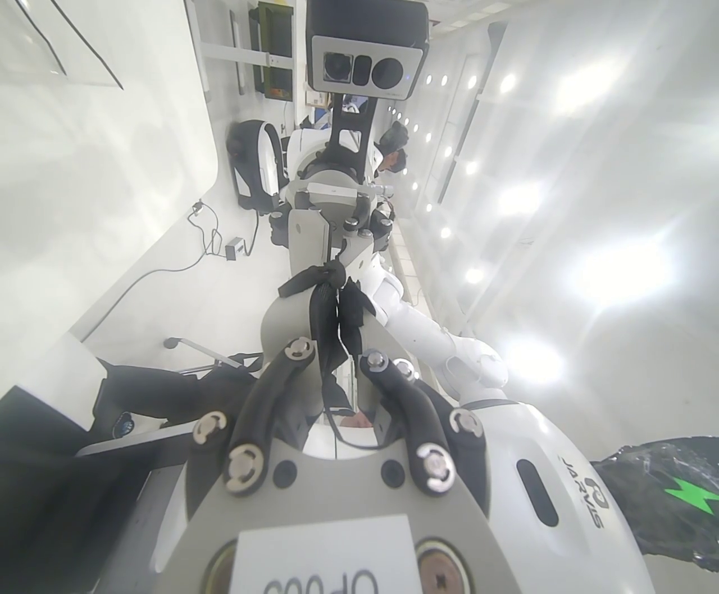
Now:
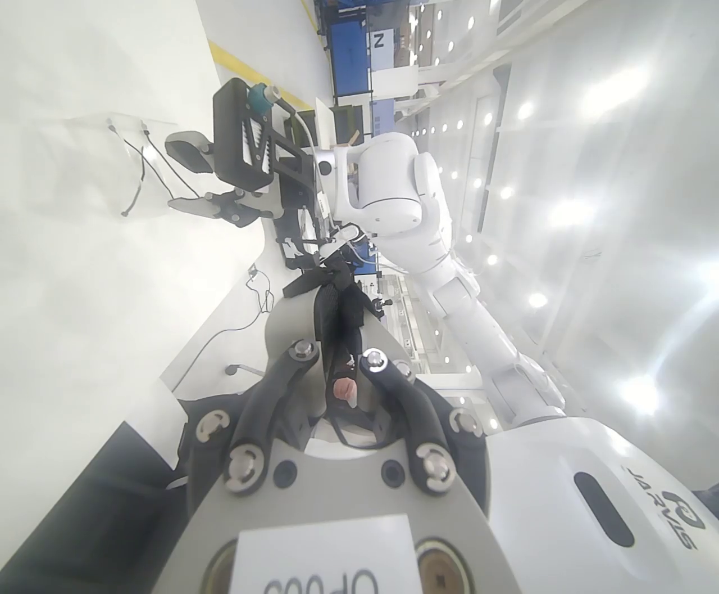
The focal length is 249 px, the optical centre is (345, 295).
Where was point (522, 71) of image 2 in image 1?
[514, 35]
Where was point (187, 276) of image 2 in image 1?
[94, 209]
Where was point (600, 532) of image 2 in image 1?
[532, 514]
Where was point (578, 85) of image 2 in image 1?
[560, 69]
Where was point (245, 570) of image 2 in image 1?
on the gripper
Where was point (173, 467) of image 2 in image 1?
[86, 428]
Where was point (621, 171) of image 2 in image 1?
[569, 169]
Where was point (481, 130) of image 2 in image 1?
[463, 93]
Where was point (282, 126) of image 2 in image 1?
[244, 18]
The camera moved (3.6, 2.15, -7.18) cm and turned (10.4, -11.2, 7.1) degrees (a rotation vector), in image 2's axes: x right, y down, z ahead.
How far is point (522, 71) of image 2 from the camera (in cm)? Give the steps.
In image 1: (514, 35)
Lens distortion: small
With the camera's turn undone = (514, 35) rotated by (-10.4, 11.2, -7.1) degrees = (526, 68)
Shift in x = 526 - 522 = 4 px, too small to triangulate
Depth by eye ~ 411.6 cm
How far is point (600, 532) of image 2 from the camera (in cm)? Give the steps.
In image 1: (532, 514)
Lens distortion: small
With the camera's turn undone = (532, 514) rotated by (-10.4, 11.2, -7.1) degrees = (732, 642)
Shift in x = 732 - 600 = 132 px
Pixels from centre = 732 - 345 = 387 px
Depth = (focal length * move right - pixels from centre * move ahead) / shift = (249 * 3.6 - 387 * (-7.18)) / 132 = (896.4 - (-2778.66)) / 132 = 3675.06 / 132 = 27.8 cm
